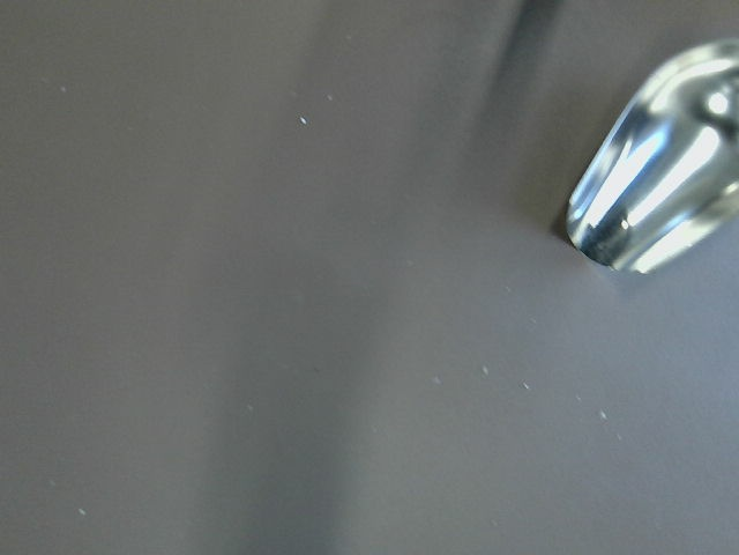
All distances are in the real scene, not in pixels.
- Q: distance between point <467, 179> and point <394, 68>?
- 8.8 cm
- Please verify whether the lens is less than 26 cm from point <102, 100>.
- no
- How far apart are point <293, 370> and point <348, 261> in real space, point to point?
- 8.0 cm
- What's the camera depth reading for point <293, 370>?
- 35.2 cm
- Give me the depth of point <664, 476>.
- 34.2 cm
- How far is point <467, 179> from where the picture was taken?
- 35.0 cm
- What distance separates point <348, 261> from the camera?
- 35.2 cm
